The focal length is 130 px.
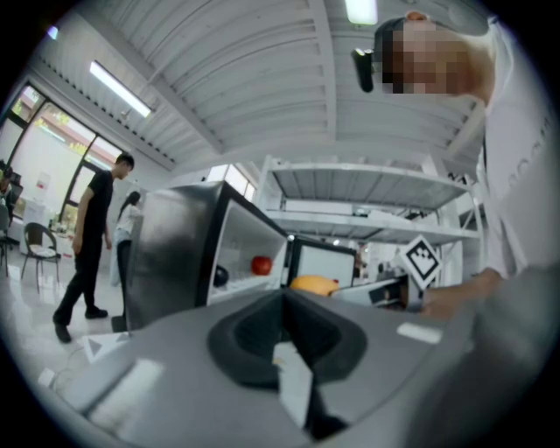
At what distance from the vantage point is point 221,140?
204.6 cm

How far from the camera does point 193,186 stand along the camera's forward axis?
20.2cm

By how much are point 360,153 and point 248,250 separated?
1882 millimetres

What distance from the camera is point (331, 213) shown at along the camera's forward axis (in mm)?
4042

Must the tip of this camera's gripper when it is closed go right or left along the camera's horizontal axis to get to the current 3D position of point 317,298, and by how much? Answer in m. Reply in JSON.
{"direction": "right", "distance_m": 0.020}

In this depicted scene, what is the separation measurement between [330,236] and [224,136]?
2330mm

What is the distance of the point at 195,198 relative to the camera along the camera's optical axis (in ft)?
0.629

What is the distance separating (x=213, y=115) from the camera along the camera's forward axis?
1527mm

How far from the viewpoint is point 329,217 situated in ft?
2.641

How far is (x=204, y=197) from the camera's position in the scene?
0.608ft

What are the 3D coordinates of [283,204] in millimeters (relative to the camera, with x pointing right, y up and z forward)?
(33, 238, 1591)

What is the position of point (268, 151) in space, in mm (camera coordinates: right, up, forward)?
(-204, 1130, 1910)

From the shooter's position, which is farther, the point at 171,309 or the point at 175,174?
the point at 175,174

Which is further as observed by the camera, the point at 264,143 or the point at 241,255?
the point at 264,143

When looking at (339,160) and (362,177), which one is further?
(339,160)

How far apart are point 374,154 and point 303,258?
1.786 metres

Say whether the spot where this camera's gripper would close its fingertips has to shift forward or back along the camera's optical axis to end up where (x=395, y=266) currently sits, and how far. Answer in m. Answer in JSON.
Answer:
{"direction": "forward", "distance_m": 0.059}

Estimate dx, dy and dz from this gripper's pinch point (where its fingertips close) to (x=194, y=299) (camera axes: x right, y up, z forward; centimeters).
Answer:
(-12.3, -4.8, 3.4)

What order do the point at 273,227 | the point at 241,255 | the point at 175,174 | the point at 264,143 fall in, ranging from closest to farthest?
the point at 273,227, the point at 241,255, the point at 264,143, the point at 175,174

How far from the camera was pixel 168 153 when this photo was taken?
7.854 feet

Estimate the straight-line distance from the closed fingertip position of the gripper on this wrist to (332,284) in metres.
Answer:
0.114

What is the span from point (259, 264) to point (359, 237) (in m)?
1.151

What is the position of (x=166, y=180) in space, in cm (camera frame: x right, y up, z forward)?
(-302.6, 114.4, 275.4)

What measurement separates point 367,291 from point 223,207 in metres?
0.238

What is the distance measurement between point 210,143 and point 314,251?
2.427m

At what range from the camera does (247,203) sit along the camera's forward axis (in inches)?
9.58

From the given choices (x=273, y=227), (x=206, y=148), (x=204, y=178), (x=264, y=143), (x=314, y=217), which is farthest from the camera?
(x=204, y=178)
